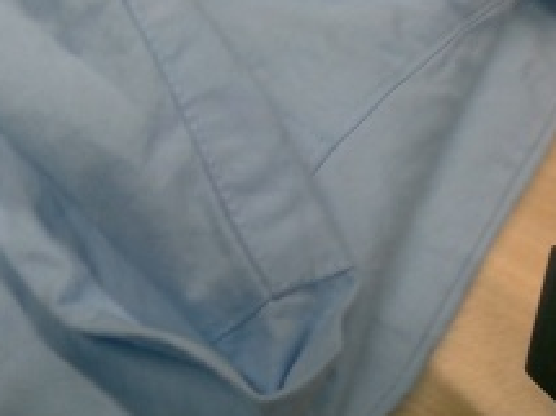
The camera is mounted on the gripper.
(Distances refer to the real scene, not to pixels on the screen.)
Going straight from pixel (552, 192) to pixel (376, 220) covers five centimetres.
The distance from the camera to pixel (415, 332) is eleven centimetres.
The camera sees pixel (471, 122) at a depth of twelve centimetres.
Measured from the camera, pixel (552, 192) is thirteen centimetres away.
